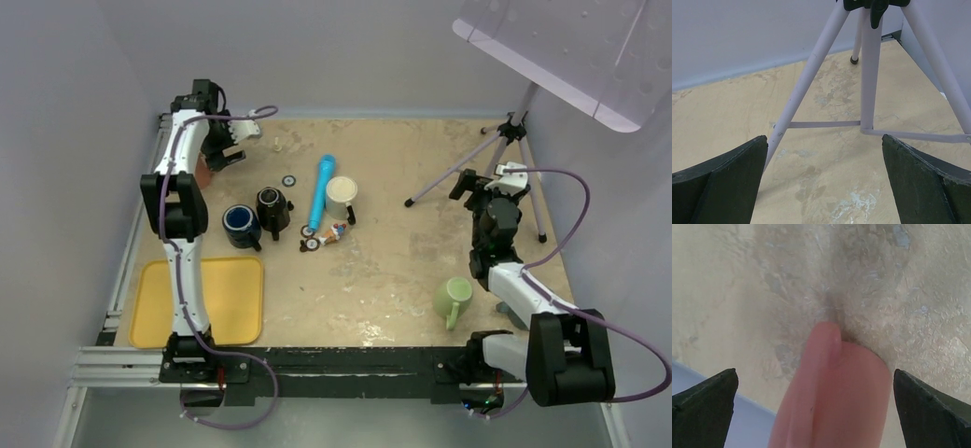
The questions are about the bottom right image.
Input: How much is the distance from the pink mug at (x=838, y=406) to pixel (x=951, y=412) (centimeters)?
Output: Approximately 9.3 cm
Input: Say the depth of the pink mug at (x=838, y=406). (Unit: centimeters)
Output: Approximately 17.0 cm
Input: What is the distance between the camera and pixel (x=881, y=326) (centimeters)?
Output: Approximately 19.4 cm
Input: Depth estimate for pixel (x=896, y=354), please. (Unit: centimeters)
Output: Approximately 20.6 cm
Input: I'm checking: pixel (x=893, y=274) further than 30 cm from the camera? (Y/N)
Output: N
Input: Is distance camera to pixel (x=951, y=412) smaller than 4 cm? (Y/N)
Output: N
